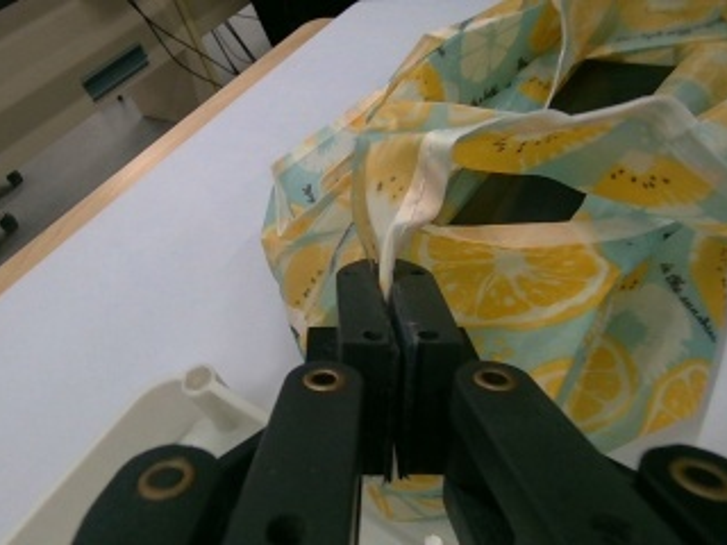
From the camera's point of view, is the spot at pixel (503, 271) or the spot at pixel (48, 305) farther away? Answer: The spot at pixel (48, 305)
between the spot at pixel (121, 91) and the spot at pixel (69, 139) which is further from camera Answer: The spot at pixel (69, 139)
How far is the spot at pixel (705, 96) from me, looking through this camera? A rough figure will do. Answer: 223 millimeters
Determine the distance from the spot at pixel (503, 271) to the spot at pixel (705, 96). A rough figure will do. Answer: 158 millimeters
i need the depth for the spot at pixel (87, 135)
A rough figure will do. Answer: 1974 millimeters
